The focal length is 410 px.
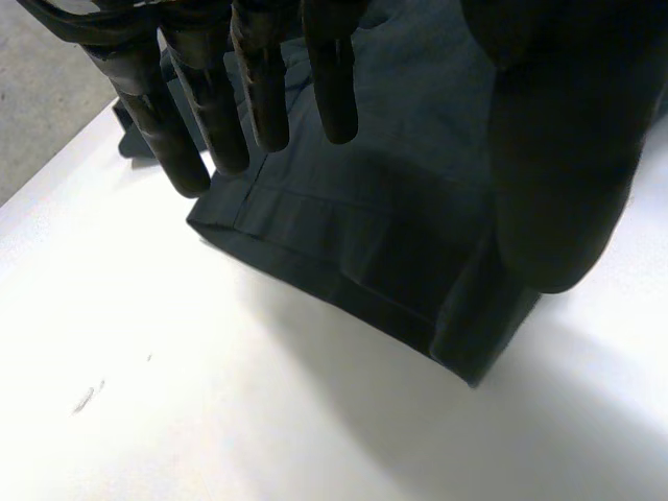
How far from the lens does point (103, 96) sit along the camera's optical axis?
685mm

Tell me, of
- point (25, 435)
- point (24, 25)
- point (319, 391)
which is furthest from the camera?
point (24, 25)

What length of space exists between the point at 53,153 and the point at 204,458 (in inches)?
26.51

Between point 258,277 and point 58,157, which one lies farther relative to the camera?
point 58,157

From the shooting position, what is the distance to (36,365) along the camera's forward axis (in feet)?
0.942

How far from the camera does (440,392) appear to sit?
0.576 feet

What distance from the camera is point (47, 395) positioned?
264 millimetres

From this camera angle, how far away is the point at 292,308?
8.87 inches

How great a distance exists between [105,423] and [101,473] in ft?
0.088

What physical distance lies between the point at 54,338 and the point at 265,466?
0.696ft

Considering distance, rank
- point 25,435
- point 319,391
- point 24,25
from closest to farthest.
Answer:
point 319,391
point 25,435
point 24,25

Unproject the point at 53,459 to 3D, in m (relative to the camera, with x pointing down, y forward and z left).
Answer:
(0.118, 0.233, 0.161)

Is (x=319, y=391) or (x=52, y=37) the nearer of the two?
(x=319, y=391)

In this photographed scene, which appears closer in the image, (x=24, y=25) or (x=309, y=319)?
(x=309, y=319)

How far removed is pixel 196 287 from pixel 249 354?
2.81 inches

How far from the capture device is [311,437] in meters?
0.185

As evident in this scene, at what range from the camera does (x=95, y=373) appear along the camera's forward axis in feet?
0.852

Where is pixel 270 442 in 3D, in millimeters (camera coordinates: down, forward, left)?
(88, 191, 30)

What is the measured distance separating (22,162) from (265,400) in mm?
684

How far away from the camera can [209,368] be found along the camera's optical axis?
0.226 m

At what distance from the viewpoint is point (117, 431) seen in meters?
0.227

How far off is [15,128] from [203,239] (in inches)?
22.04

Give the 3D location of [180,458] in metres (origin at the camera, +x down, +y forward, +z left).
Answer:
(0.103, 0.204, 0.078)
